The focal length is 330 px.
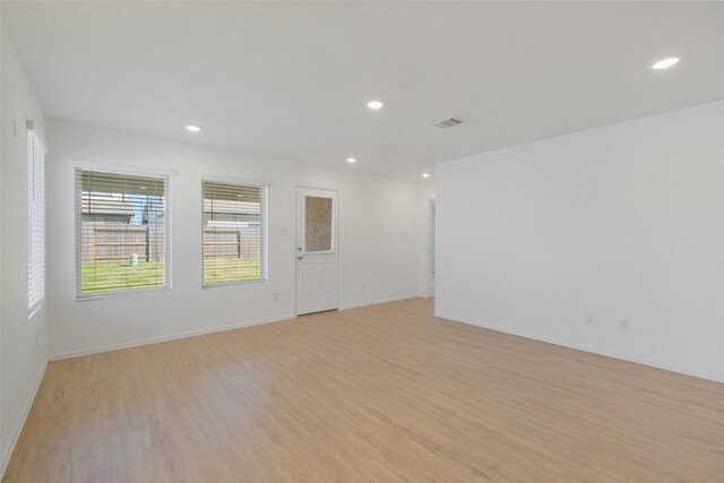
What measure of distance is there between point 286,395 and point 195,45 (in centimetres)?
264

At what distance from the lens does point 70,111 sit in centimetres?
323

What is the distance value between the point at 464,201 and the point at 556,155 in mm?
1382

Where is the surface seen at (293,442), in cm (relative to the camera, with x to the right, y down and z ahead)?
(-43, 128, 210)

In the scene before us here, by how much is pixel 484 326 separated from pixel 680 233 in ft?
7.97

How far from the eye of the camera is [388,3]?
176 cm

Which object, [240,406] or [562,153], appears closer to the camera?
[240,406]

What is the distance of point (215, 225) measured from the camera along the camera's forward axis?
4598 millimetres

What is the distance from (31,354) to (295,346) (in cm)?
228

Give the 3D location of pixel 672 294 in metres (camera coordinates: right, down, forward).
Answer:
(3.06, 0.52, 3.25)

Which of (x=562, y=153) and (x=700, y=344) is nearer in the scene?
(x=700, y=344)

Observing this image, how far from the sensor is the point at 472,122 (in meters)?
3.54

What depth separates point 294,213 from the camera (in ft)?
17.4

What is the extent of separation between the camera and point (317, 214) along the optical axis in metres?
5.66

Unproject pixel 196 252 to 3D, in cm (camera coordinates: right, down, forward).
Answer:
(-219, 15, 436)

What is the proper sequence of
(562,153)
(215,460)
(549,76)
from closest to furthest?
(215,460)
(549,76)
(562,153)

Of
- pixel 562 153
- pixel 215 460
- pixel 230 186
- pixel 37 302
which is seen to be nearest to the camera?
pixel 215 460

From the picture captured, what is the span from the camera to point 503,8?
177 cm

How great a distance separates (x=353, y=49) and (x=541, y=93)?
1.70 meters

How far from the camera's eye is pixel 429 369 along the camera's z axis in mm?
3258

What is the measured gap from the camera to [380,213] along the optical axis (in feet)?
21.3

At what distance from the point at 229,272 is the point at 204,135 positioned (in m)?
1.87

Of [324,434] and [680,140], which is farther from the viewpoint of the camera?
[680,140]
